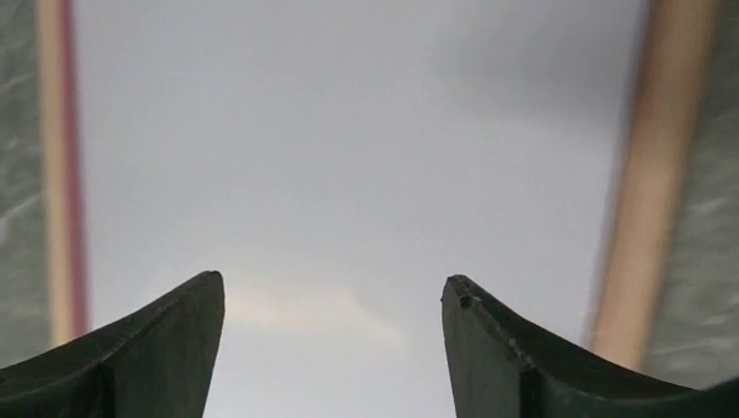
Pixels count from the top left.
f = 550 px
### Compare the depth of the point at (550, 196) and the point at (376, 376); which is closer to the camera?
point at (550, 196)

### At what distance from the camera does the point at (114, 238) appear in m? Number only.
0.340

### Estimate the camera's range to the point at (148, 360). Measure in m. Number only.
0.094

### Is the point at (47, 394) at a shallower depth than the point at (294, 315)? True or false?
true

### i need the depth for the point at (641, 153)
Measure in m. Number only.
0.244

